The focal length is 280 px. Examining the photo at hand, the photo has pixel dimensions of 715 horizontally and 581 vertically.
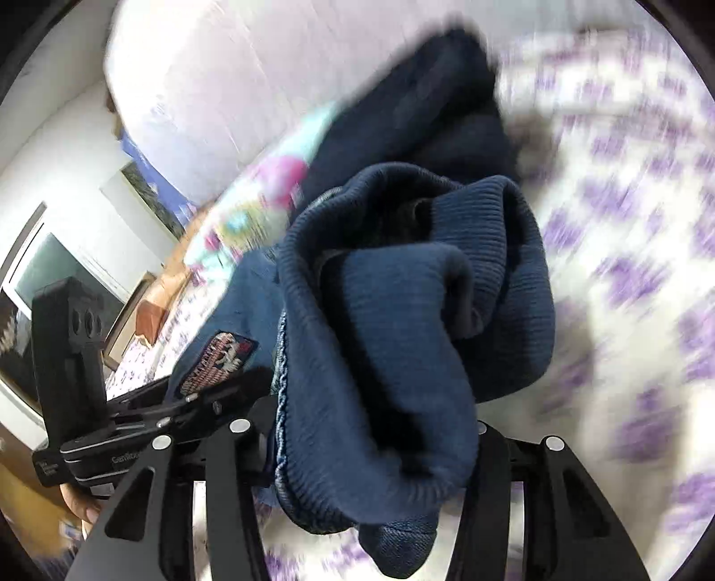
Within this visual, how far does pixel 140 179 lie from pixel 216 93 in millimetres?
1100

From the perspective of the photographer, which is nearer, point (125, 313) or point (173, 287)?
point (173, 287)

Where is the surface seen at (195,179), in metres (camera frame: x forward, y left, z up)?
(0.858, 0.634, 0.488)

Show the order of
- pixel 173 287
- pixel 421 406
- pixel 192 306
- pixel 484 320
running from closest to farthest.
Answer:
pixel 421 406 → pixel 484 320 → pixel 192 306 → pixel 173 287

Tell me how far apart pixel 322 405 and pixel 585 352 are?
0.489 ft

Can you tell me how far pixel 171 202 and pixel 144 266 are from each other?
17.66 inches

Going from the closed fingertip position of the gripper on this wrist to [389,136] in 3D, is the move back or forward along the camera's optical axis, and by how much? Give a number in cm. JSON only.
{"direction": "forward", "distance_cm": 6.1}

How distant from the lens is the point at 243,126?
0.618 m

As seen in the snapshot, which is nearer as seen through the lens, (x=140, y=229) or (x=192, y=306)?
(x=192, y=306)

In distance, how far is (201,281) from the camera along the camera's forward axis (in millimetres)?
629

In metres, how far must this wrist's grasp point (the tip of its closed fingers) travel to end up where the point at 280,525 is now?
0.150

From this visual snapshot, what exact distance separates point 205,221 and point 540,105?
74.7cm

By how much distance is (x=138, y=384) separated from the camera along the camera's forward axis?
0.551 m

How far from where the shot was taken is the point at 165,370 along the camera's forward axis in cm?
46.0

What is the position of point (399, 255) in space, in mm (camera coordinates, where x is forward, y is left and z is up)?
(68, -10, 12)

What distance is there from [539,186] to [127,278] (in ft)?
6.208

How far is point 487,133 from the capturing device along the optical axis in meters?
0.166

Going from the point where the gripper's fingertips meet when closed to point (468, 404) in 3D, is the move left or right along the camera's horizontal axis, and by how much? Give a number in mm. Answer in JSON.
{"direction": "right", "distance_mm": 25}

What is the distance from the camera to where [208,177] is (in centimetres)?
83.4

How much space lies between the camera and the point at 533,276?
89 mm

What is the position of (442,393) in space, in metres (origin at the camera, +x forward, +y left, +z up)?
(0.060, -0.020, -0.021)

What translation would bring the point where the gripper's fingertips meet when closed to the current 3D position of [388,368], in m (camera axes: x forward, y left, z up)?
(-0.064, -0.006, 0.021)

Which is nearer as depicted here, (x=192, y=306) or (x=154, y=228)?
(x=192, y=306)

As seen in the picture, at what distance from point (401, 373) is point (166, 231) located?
73.71 inches

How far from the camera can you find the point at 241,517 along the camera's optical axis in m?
0.041

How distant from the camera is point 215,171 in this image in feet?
2.635

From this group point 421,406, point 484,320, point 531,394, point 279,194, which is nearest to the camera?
point 421,406
